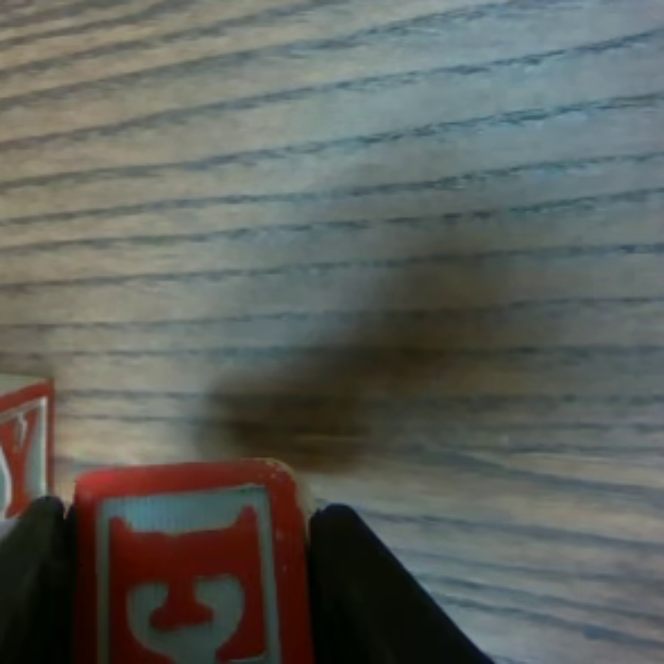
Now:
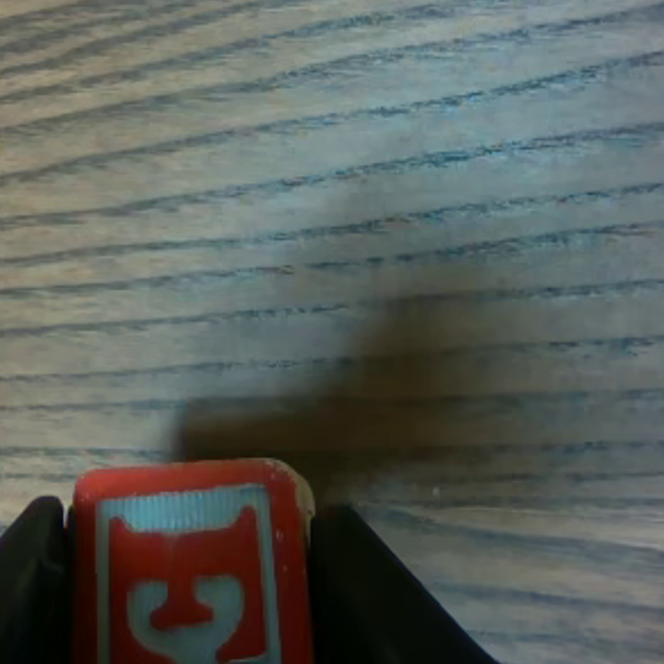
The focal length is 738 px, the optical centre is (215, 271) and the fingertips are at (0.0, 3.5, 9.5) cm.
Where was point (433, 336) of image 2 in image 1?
[505, 290]
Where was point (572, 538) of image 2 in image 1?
[634, 485]
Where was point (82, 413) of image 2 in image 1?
[159, 359]
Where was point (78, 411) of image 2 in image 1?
[155, 357]
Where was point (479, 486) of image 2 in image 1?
[546, 433]
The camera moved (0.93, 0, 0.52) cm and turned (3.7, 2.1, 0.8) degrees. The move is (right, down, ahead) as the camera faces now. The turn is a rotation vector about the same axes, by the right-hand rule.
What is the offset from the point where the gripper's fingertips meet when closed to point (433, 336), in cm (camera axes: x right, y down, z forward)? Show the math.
Same point in image 1: (505, 290)
Lens distortion: small
Without the rotation = (505, 290) rotated by (-3.7, -2.1, -0.8) degrees = (476, 333)
Parallax in x = 476 − 433 = 43 px
Pixels from centre = 476 − 215 = 261 px
Depth = (focal length × move right − pixels from centre × move ahead) ÷ parallax = (738 × 0.93 − 261 × 0.52) ÷ 43 = (686.34 − 135.72) ÷ 43 = 550.62 ÷ 43 = 12.8 cm
Right of the camera = (x − centre x) × depth ÷ focal length = (433 − 215) × 12.8 ÷ 738 = 3.8 cm
Down from the camera = (y − centre y) × depth ÷ focal length = (336 − 271) × 12.8 ÷ 738 = 1.1 cm
Offset = (right, down, depth) − fingertips = (3.8, 1.1, 12.8) − (0.0, 3.5, 9.5) = (3.8, -2.4, 3.3) cm
Between the fingers? no
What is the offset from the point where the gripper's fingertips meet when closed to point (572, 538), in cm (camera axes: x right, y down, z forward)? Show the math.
Same point in image 1: (634, 485)
Lens distortion: small
Without the rotation = (634, 485) rotated by (-3.7, -2.1, -0.8) degrees = (610, 527)
Parallax in x = 610 − 572 = 38 px
Pixels from centre = 610 − 215 = 395 px
Depth = (focal length × move right − pixels from centre × move ahead) ÷ parallax = (738 × 0.93 − 395 × 0.52) ÷ 38 = (686.34 − 205.4) ÷ 38 = 480.94 ÷ 38 = 12.7 cm
Right of the camera = (x − centre x) × depth ÷ focal length = (572 − 215) × 12.7 ÷ 738 = 6.1 cm
Down from the camera = (y − centre y) × depth ÷ focal length = (538 − 271) × 12.7 ÷ 738 = 4.6 cm
Offset = (right, down, depth) − fingertips = (6.1, 4.6, 12.7) − (0.0, 3.5, 9.5) = (6.1, 1.1, 3.2) cm
Between the fingers? no
